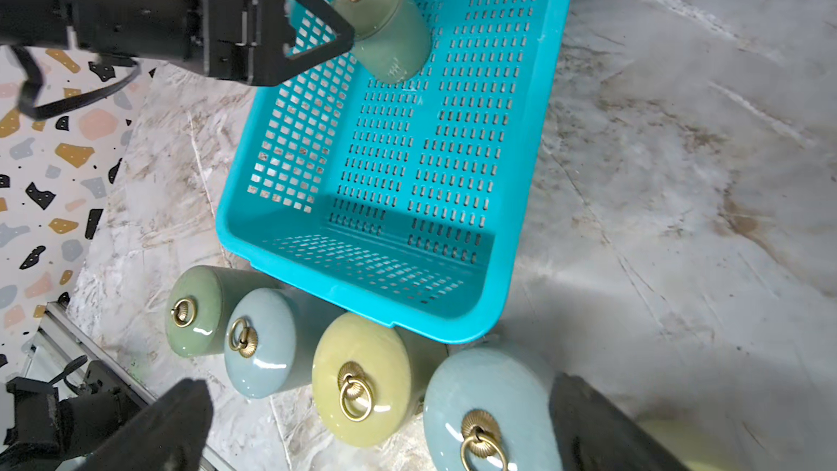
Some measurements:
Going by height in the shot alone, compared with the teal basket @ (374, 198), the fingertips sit lower.
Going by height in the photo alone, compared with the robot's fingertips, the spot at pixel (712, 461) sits lower.
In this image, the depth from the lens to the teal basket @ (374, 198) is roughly 38.1 cm.
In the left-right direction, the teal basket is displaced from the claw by 1.1 cm to the left.
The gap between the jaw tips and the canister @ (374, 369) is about 15.7 cm.
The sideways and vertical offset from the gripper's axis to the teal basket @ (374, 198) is 1.1 cm to the left and 9.1 cm down.
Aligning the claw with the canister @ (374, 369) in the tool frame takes 0.7 cm to the left and 11.9 cm down.
